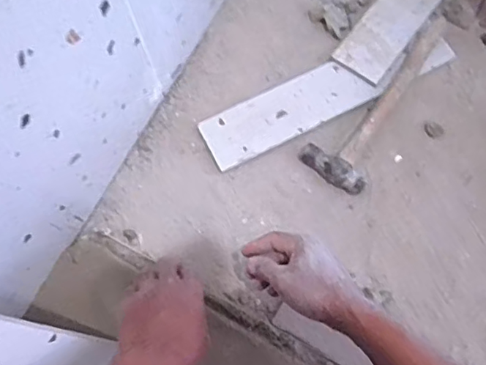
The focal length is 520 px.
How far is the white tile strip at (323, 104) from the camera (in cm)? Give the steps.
Edges: (211, 154), (443, 40)
Physical span ≈ 37.0 cm
Span in the image = √((443 - 211)² + (154 - 40)²) = 258 px
Distance from the camera = focal length × physical span / span in the image = 520 × 37.0 / 258 = 74.6 cm
